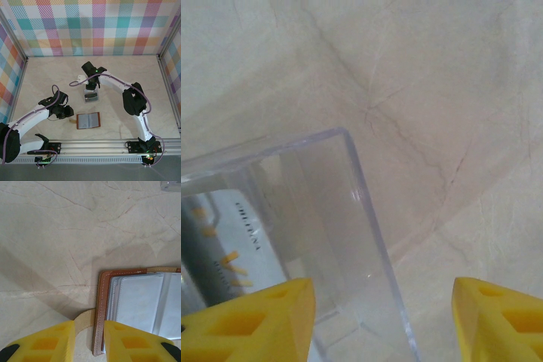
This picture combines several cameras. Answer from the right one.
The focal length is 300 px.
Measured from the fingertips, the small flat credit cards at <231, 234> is 2.2 in away.
